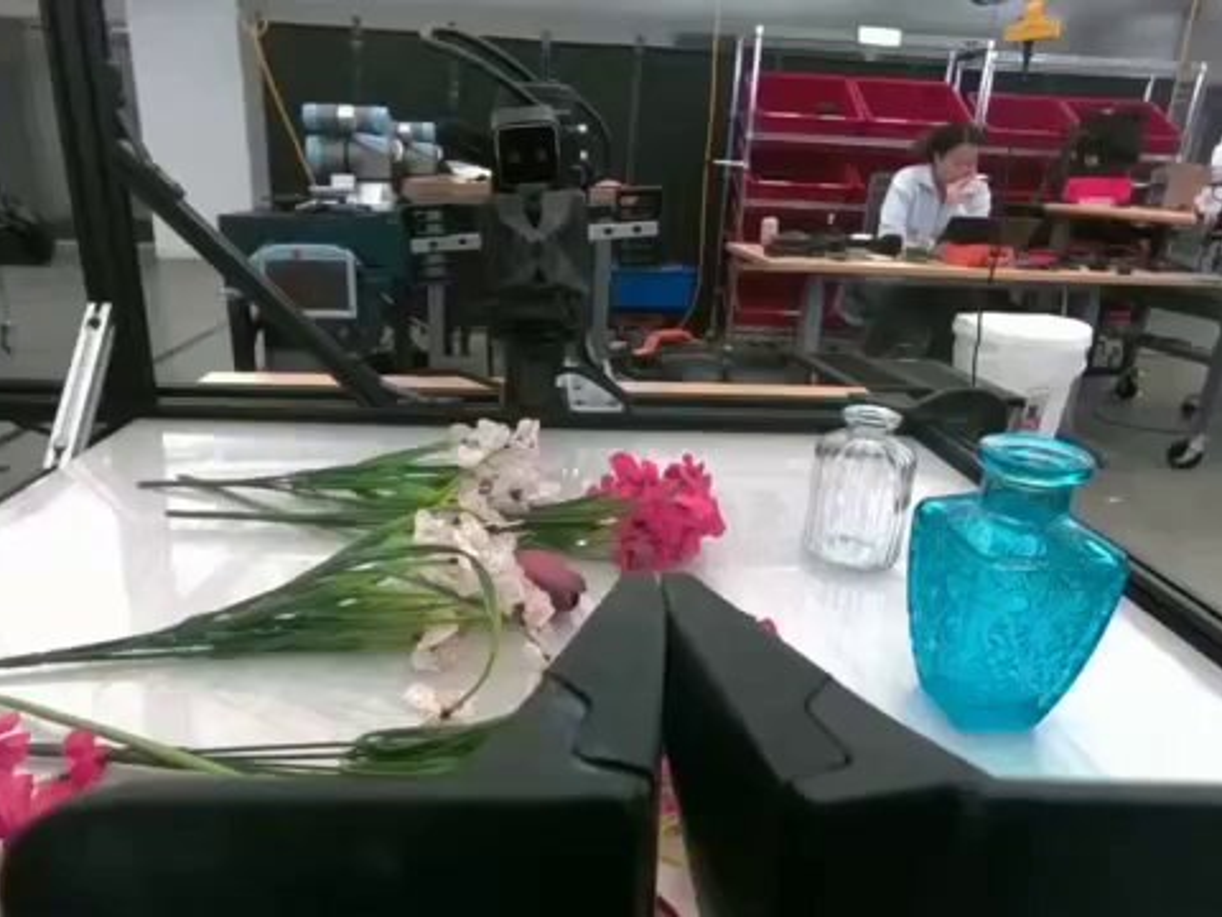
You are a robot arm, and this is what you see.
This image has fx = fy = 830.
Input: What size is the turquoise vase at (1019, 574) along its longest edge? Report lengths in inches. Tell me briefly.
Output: The estimate for the length of the turquoise vase at (1019, 574) is 5.1 inches.
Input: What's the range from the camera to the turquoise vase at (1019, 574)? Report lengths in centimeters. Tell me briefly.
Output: The camera is separated from the turquoise vase at (1019, 574) by 33.3 centimeters.
